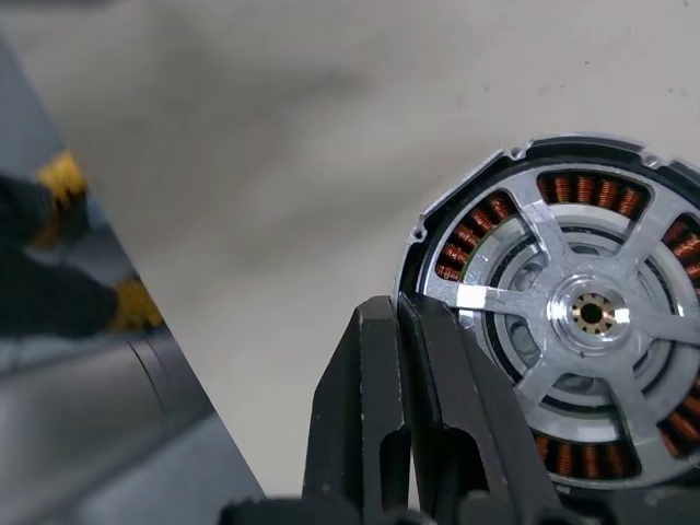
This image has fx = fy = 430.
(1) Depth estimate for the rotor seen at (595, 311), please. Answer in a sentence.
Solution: The depth of the rotor seen at (595, 311) is 98 mm.
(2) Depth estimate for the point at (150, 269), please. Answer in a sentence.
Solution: The depth of the point at (150, 269) is 158 mm.
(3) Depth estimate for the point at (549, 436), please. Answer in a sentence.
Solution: The depth of the point at (549, 436) is 97 mm.
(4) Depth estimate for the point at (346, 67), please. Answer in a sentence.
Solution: The depth of the point at (346, 67) is 168 mm.
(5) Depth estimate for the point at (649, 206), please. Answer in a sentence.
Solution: The depth of the point at (649, 206) is 102 mm.
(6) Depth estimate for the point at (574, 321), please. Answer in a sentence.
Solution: The depth of the point at (574, 321) is 98 mm.
